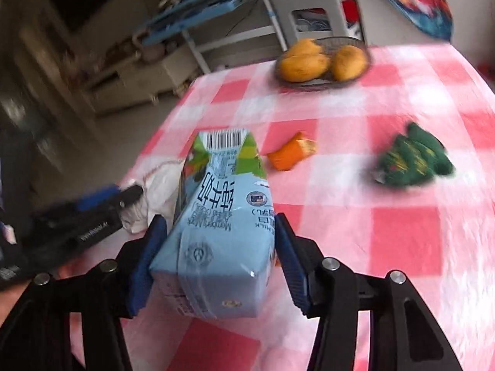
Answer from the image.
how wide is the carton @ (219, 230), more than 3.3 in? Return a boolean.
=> false
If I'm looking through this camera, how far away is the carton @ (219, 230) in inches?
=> ~3.7 in
